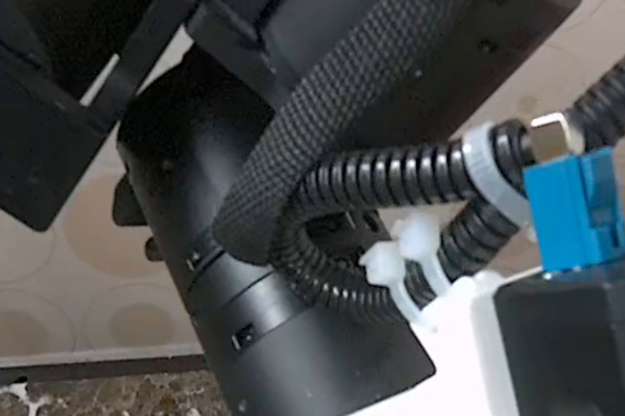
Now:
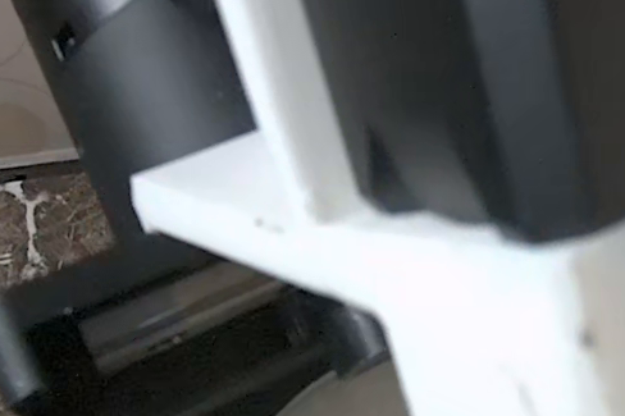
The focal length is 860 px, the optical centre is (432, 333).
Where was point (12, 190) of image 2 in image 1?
[16, 391]
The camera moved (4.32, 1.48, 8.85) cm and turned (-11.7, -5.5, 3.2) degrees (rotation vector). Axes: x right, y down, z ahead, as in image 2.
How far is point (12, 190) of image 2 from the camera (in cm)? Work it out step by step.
In image 1: (16, 391)
Lens distortion: small, but non-square pixels can throw off triangulation
Estimated depth ~ 65.7 cm
